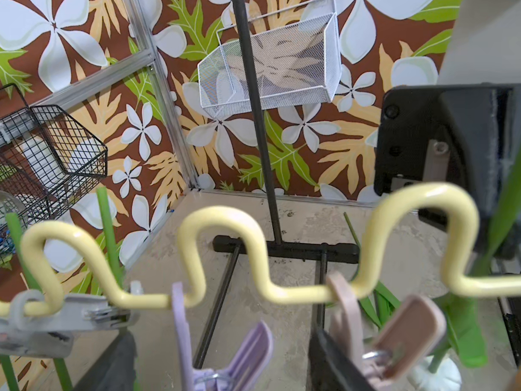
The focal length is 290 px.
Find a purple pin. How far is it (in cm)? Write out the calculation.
Location: (218, 376)
Edges: (181, 373), (268, 363)
Size in the image = √((268 - 181)² + (373 - 363)²) = 88 px
Real size ≈ 2.7 cm
Depth = focal length × real size / size in the image = 290 × 2.7 / 88 = 8.9 cm
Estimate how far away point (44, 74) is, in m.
0.533
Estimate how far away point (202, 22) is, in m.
0.663
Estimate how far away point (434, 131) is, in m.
0.154
